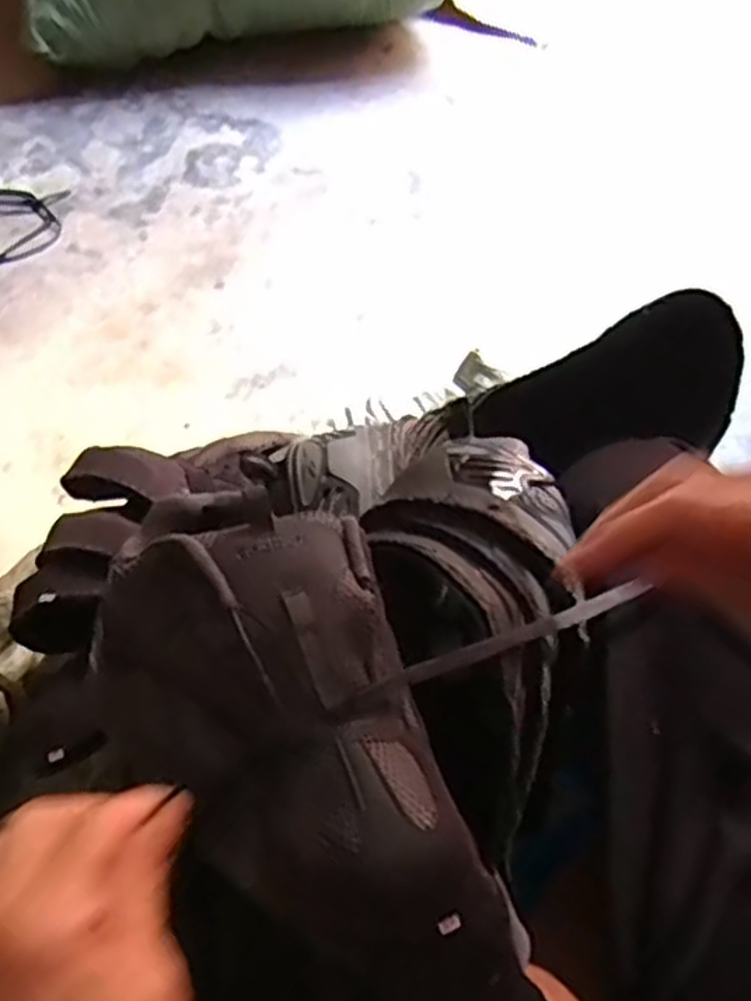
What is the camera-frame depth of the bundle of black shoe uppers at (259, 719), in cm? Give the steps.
Edges: (87, 452), (515, 968)
Physical span parallel to the image plane ≈ 31.1 cm
Span in pixels = √((515 - 87)² + (968 - 452)²) = 670 px
Focal length ≈ 860 px
Distance = focal length · physical span / span in pixels = 860 · 31.1 / 670 = 39.9 cm
